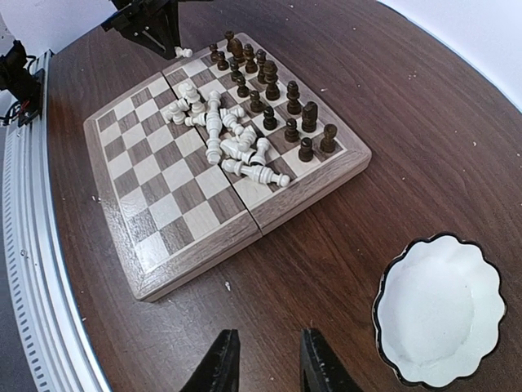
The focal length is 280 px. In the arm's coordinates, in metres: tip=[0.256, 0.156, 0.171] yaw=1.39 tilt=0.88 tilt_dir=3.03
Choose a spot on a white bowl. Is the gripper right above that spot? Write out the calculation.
White bowl: pixel (439, 306)
Where the gripper would land: (282, 330)
Gap right in the image ≈ 0.154 m
Gap up in the image ≈ 0.006 m
Image right, in the arm's axes = (cos(yaw), sin(yaw)) = (cos(1.39), sin(1.39)) = (0.180, 0.984)
Image up, in the arm's axes = (-sin(yaw), cos(yaw)) = (-0.984, 0.180)
Move = gap right × image right + gap up × image up = 0.154 × (0.180, 0.984) + 0.006 × (-0.984, 0.180) = (0.022, 0.153) m
Goal = tip + move = (0.256, 0.156) + (0.022, 0.153) = (0.278, 0.309) m
Length of the move = √(0.022² + 0.153²) = 0.155 m
Lined up (within 0.02 m)? 0.155 ≥ 0.02, so no
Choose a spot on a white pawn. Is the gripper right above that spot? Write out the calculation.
White pawn: pixel (263, 144)
Where the gripper would land: (282, 330)
Gap right in the image ≈ -0.013 m
Gap up in the image ≈ 0.176 m
Image right, in the arm's axes = (cos(yaw), sin(yaw)) = (cos(1.39), sin(1.39)) = (0.180, 0.984)
Image up, in the arm's axes = (-sin(yaw), cos(yaw)) = (-0.984, 0.180)
Move = gap right × image right + gap up × image up = -0.013 × (0.180, 0.984) + 0.176 × (-0.984, 0.180) = (-0.176, 0.019) m
Goal = tip + move = (0.256, 0.156) + (-0.176, 0.019) = (0.080, 0.175) m
Length of the move = √((-0.176)² + 0.019²) = 0.177 m
Lined up (within 0.02 m)? 0.177 ≥ 0.02, so no
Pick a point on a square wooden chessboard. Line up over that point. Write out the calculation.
Square wooden chessboard: pixel (180, 214)
Where the gripper would land: (282, 330)
Gap right in the image ≈ -0.098 m
Gap up in the image ≈ 0.110 m
Image right, in the arm's axes = (cos(yaw), sin(yaw)) = (cos(1.39), sin(1.39)) = (0.180, 0.984)
Image up, in the arm's axes = (-sin(yaw), cos(yaw)) = (-0.984, 0.180)
Move = gap right × image right + gap up × image up = -0.098 × (0.180, 0.984) + 0.110 × (-0.984, 0.180) = (-0.126, -0.077) m
Goal = tip + move = (0.256, 0.156) + (-0.126, -0.077) = (0.130, 0.079) m
Length of the move = √((-0.126)² + (-0.077)²) = 0.148 m
Lined up before the move (within 0.02 m)? 0.148 ≥ 0.02, so no
